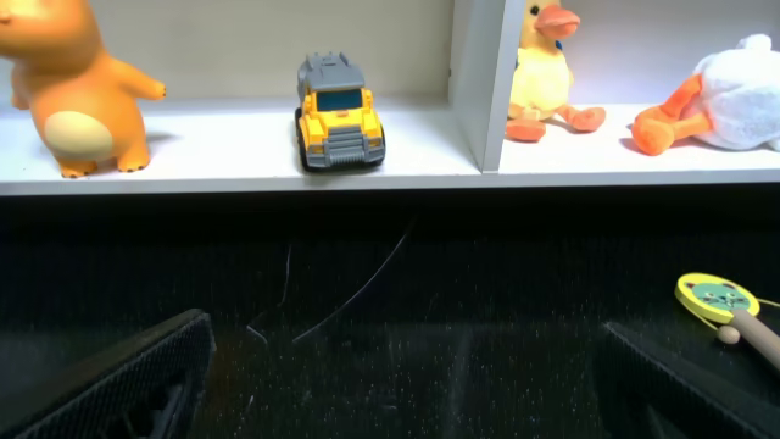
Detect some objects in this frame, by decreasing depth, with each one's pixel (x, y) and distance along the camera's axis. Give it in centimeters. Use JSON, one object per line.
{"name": "yellow duck plush", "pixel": [542, 78], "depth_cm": 34.8}
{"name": "white plush toy", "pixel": [731, 99], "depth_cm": 29.8}
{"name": "yellow rattle drum", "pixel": [725, 306], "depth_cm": 29.1}
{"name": "orange dinosaur figurine", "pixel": [81, 99], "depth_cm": 26.9}
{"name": "yellow toy truck", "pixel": [338, 123], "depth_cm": 26.3}

